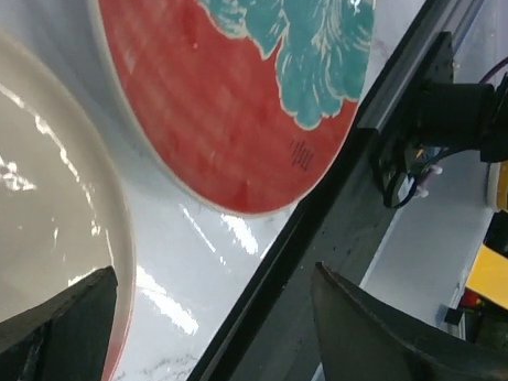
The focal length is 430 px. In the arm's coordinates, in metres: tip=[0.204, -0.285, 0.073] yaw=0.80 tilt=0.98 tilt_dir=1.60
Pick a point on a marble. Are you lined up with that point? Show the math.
Marble: pixel (198, 253)
Spot straight below the gripper: (105, 239)
Offset right in the picture: about 0.060 m
Offset up in the picture: about -0.022 m
Picture right, in the arm's axes = (cos(yaw), sin(yaw)) = (cos(0.80), sin(0.80)) = (0.697, 0.717)
Picture up, in the arm's axes = (-sin(yaw), cos(yaw)) = (-0.717, 0.697)
Move = offset right * picture right + offset up * picture up = 0.060 * (0.697, 0.717) + (-0.022) * (-0.717, 0.697) = (0.058, 0.028) m
New position = tip + move = (0.204, -0.285) + (0.058, 0.028) = (0.262, -0.257) m
Length of the move = sqrt(0.058^2 + 0.028^2) = 0.064 m
Lined up (within 0.02 m)? 0.064 >= 0.02, so no
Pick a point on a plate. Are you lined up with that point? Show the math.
Plate: pixel (237, 78)
Spot straight below the gripper: (105, 239)
Offset right in the picture: about 0.074 m
Offset up in the picture: about 0.073 m
Picture right, in the arm's axes = (cos(yaw), sin(yaw)) = (cos(0.80), sin(0.80)) = (0.697, 0.717)
Picture up, in the arm's axes = (-sin(yaw), cos(yaw)) = (-0.717, 0.697)
Move = offset right * picture right + offset up * picture up = 0.074 * (0.697, 0.717) + 0.073 * (-0.717, 0.697) = (-0.001, 0.104) m
New position = tip + move = (0.204, -0.285) + (-0.001, 0.104) = (0.203, -0.181) m
Length of the move = sqrt((-0.001)^2 + 0.104^2) = 0.104 m
Lined up (within 0.02 m)? 0.104 >= 0.02, so no
